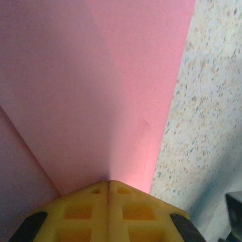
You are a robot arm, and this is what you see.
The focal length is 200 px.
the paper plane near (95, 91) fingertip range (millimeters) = 52
